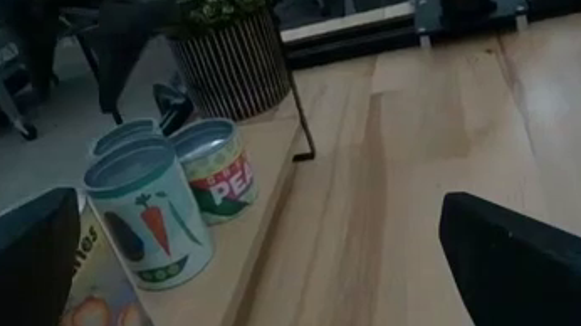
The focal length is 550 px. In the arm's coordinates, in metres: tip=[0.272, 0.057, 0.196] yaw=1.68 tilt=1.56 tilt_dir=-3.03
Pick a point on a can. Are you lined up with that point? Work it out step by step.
Can: pixel (210, 152)
Spot straight below the gripper: below the picture
Error right in the picture ≈ -0.049 m
Error up in the picture ≈ 0.265 m
Picture right, in the arm's axes = (cos(yaw), sin(yaw)) = (cos(1.68), sin(1.68)) = (-0.109, 0.994)
Picture up, in the arm's axes = (-sin(yaw), cos(yaw)) = (-0.994, -0.109)
Move = error right × picture right + error up × picture up = -0.049 × (-0.109, 0.994) + 0.265 × (-0.994, -0.109) = (-0.258, -0.078) m
New position = tip + move = (0.272, 0.057) + (-0.258, -0.078) = (0.014, -0.021) m
Distance to move = √((-0.258)² + (-0.078)²) = 0.270 m
Lined up (within 0.02 m)? 0.270 ≥ 0.02, so no
